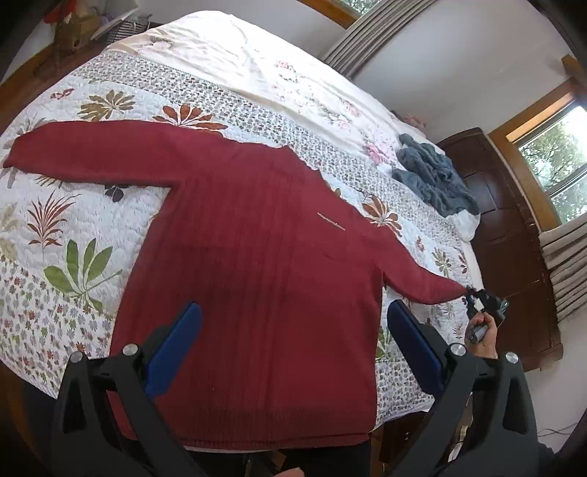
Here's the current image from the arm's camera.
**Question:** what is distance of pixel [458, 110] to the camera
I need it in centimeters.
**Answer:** 147.8 cm

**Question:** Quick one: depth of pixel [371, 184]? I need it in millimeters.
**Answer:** 683 mm

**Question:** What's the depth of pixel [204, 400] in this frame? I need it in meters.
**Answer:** 0.224 m

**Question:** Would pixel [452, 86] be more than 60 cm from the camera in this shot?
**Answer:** yep

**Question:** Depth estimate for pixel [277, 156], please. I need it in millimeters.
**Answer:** 499 mm

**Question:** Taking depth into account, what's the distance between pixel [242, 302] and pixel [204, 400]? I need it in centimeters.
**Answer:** 15.7 cm

